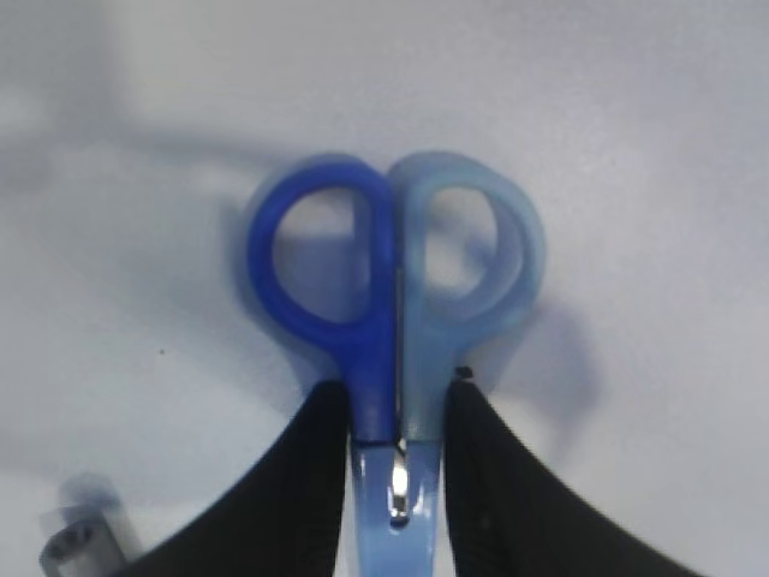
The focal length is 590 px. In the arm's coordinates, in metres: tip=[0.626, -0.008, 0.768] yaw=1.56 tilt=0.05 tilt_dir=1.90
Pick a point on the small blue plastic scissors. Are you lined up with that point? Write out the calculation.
Small blue plastic scissors: at (404, 345)
Going straight down, the gripper lands at: (396, 425)
Error right in the image ~ 0.001 m
Error up in the image ~ 0.020 m
Image right, in the arm's axes = (cos(yaw), sin(yaw)) = (cos(1.56), sin(1.56)) = (0.011, 1.000)
Image up, in the arm's axes = (-sin(yaw), cos(yaw)) = (-1.000, 0.011)
Move = error right * image right + error up * image up = 0.001 * (0.011, 1.000) + 0.020 * (-1.000, 0.011) = (-0.020, 0.001) m
Goal = tip + move = (0.626, -0.008) + (-0.020, 0.001) = (0.606, -0.007) m
Distance to move = sqrt((-0.020)**2 + 0.001**2) = 0.02002 m
Lined up (within 0.02 m)? 0.02002 >= 0.02, so no
